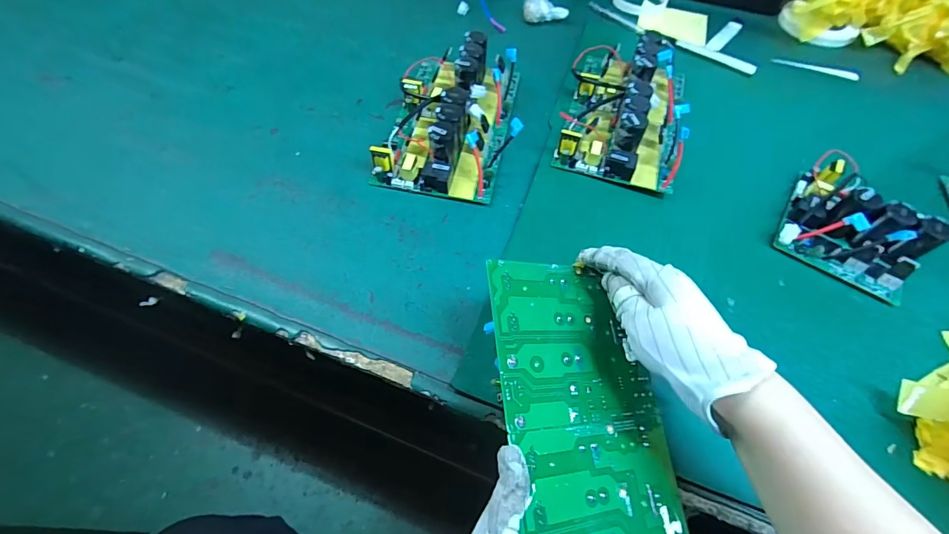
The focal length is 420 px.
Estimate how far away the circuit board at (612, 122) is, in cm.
52.3
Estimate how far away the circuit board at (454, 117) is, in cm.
50.4
